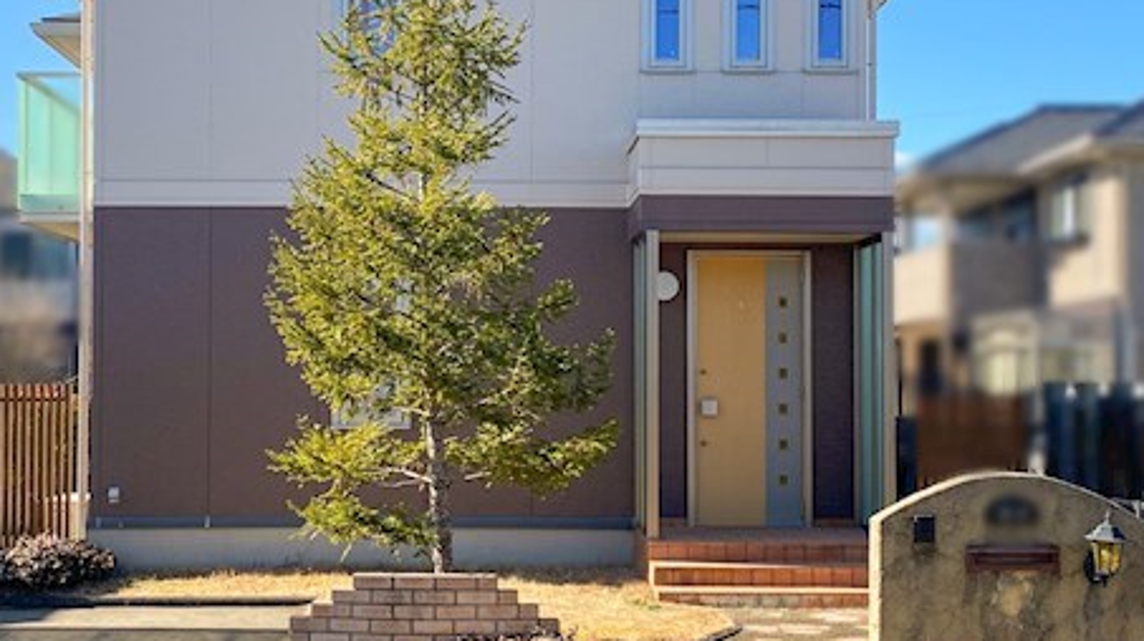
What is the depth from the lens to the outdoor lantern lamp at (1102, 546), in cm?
854.7
